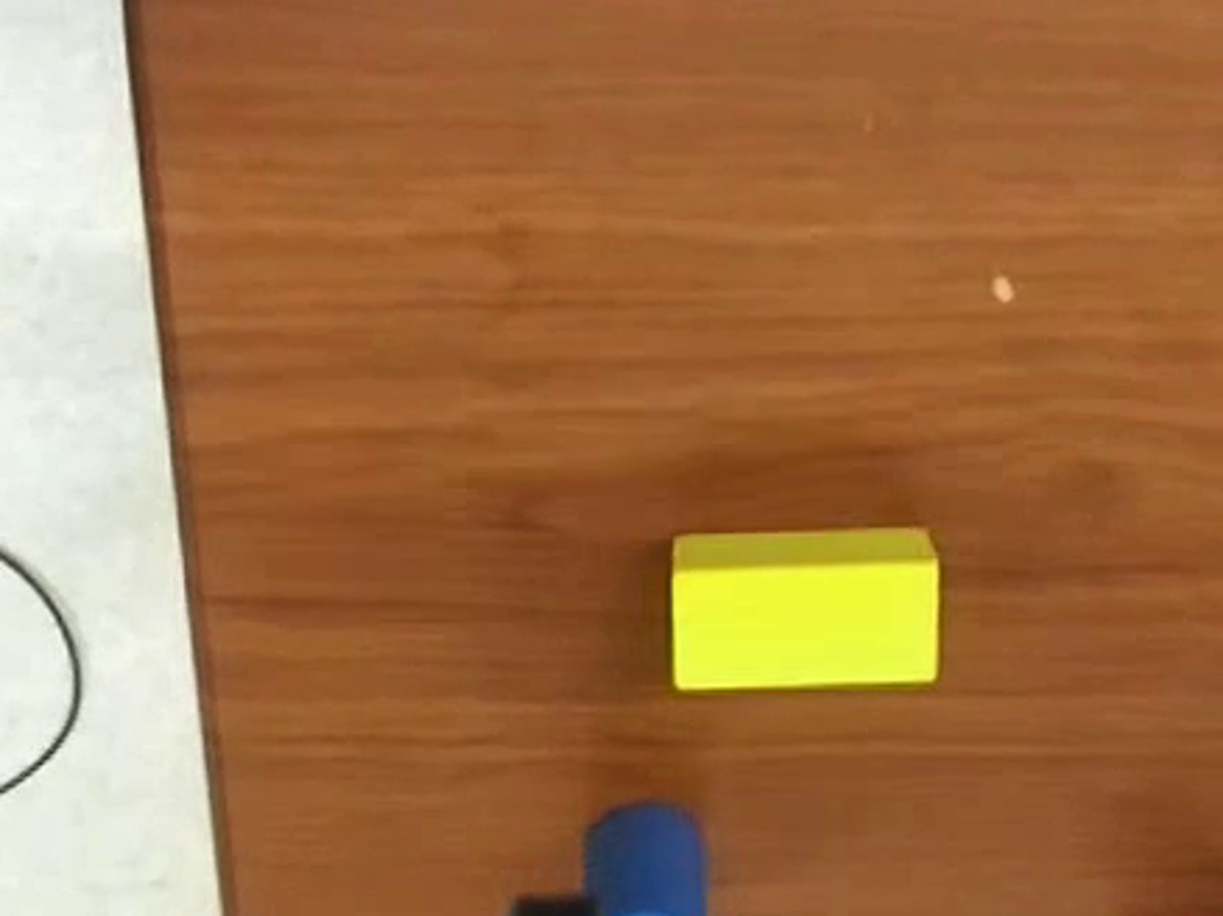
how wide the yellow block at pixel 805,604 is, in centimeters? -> 3.7
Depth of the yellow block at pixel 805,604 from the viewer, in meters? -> 0.469
